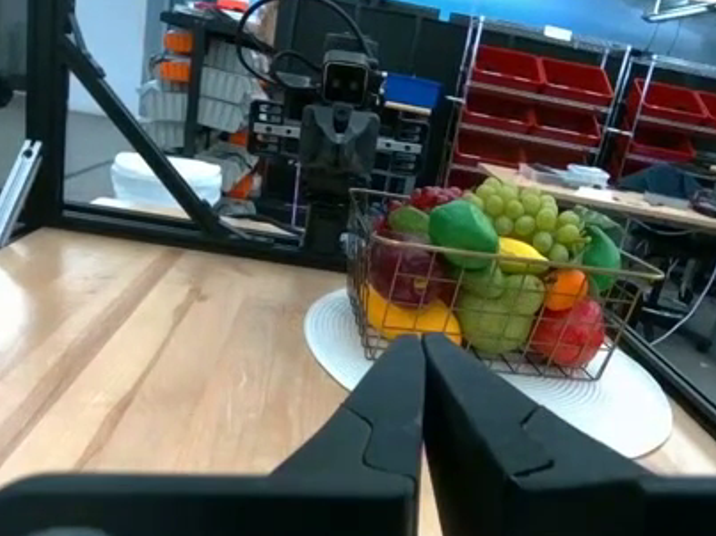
Operator: Could you estimate how far the spot at column 121, row 387 is from the camera? Measure in inches. Don't use digits.
Robot: seventeen inches
Operator: Could you estimate how far the spot at column 55, row 348 is from the camera? Measure in inches. Don't use digits.
Robot: eighteen inches
Operator: Could you estimate how far the spot at column 702, row 178 is from the camera? Measure in inches. Don't use digits.
Robot: one hundred forty-eight inches
